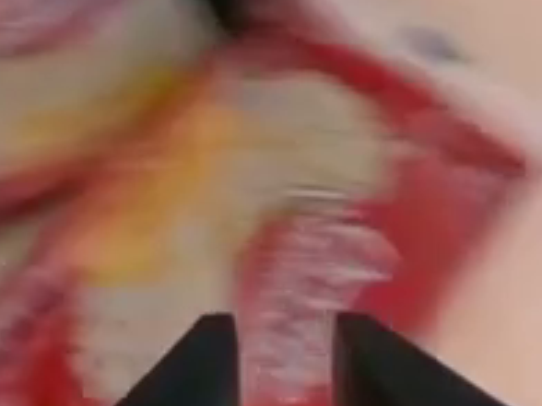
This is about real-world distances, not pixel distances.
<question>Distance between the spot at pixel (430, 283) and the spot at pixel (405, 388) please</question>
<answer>Around 177 millimeters.</answer>
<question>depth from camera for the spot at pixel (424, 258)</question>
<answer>About 260 millimeters.</answer>
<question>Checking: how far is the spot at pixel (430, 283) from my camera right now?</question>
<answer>About 257 millimeters.</answer>
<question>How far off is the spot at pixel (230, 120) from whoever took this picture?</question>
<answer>277 millimeters or so.</answer>
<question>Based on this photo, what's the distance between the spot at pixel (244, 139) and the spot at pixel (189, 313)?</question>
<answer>That's roughly 57 millimeters.</answer>
